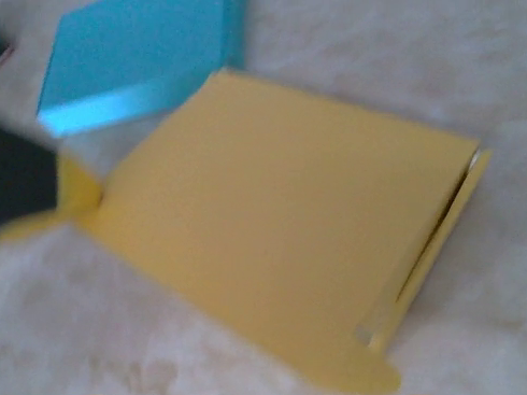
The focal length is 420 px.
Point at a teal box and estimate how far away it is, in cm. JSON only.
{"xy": [140, 51], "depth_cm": 36.6}
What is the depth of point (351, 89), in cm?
31.0
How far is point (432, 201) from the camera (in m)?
0.210
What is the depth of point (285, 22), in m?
0.357
